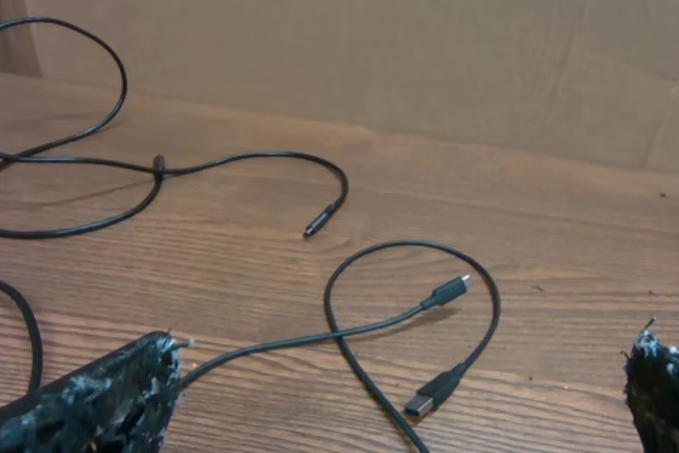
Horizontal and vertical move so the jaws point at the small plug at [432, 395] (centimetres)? Right: 1.4 centimetres, down: 15.7 centimetres.
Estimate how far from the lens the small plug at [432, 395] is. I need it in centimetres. 27.8 centimetres.
